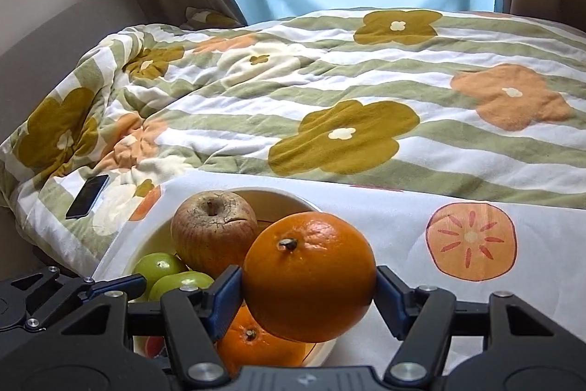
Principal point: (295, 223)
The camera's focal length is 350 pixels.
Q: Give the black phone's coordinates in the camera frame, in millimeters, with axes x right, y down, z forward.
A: -541, -9, 769
